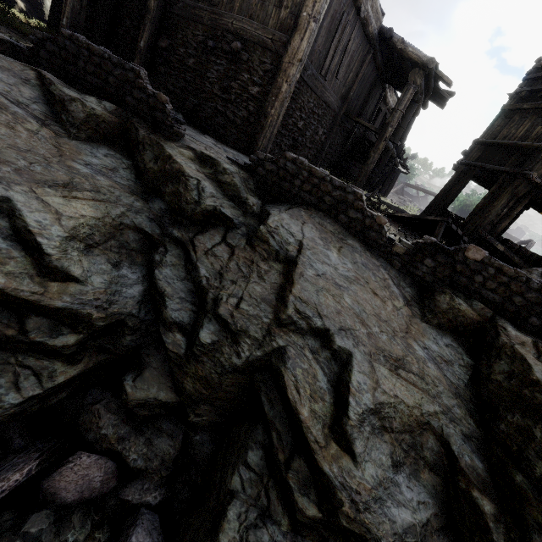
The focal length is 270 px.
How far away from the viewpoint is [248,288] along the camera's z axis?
443 centimetres

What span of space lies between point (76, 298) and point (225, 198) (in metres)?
3.02

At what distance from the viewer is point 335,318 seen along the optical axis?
4.15 meters

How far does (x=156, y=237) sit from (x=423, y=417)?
5274mm

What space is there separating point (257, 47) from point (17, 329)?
813cm

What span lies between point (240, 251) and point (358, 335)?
8.11ft

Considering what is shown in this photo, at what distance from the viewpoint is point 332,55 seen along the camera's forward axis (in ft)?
27.5

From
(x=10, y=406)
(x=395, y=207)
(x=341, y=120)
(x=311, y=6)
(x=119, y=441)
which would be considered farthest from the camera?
(x=341, y=120)

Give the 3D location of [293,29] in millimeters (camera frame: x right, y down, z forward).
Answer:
(551, -5935, 6652)

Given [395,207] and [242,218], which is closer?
[242,218]

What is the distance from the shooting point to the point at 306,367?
3.90 meters

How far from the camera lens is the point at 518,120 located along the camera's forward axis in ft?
31.8

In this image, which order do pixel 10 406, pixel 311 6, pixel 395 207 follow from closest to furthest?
1. pixel 10 406
2. pixel 311 6
3. pixel 395 207

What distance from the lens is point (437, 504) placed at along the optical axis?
372cm

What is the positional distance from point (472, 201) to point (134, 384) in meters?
47.3

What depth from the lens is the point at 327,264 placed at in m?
4.70

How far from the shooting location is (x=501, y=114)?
10406 mm

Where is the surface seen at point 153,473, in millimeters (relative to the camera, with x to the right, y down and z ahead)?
(-1885, 3260, 4355)

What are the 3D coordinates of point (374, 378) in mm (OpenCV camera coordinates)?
(1447, 1506, 3779)

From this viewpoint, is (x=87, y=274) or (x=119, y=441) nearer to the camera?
(x=87, y=274)

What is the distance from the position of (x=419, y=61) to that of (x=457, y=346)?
34.1 feet

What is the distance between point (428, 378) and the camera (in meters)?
4.11

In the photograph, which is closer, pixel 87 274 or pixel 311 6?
pixel 87 274
